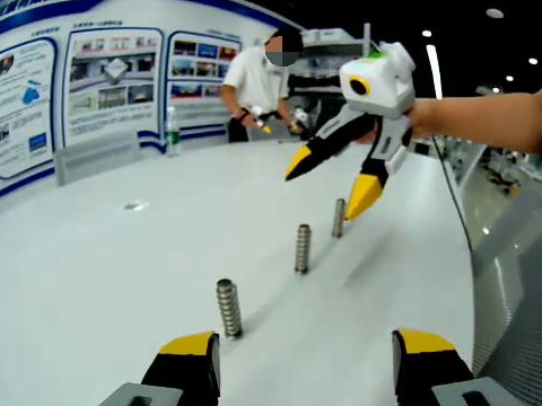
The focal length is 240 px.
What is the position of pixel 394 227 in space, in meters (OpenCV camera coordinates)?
(0.209, 0.039, 0.368)

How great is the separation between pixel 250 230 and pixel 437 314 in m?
0.275

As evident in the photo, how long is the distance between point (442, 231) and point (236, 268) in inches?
14.12

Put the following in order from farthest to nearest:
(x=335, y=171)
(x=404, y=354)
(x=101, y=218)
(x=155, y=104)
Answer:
(x=155, y=104), (x=335, y=171), (x=101, y=218), (x=404, y=354)

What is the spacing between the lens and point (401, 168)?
0.847 meters

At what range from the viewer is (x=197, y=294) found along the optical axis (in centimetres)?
22.5

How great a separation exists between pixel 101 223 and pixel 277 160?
62.6 centimetres

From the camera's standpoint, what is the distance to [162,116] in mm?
2000

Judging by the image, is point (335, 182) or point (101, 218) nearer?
point (101, 218)

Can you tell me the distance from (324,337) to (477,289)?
25.0 cm

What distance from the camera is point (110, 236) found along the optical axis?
333 mm

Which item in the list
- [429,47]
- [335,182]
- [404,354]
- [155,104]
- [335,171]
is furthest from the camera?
[429,47]

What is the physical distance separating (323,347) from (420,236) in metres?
0.275

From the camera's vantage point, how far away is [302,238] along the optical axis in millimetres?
243

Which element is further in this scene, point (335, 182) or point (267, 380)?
point (335, 182)

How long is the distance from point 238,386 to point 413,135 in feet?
1.077

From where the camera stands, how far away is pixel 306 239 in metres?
0.244

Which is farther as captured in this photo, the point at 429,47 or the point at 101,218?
the point at 429,47

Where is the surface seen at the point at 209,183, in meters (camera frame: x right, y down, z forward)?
(-0.157, -0.051, 0.595)

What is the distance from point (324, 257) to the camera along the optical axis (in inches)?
11.37

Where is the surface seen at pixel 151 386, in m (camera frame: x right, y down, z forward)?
(-0.045, 0.062, 0.058)

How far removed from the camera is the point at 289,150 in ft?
3.631

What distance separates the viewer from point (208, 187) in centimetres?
55.8
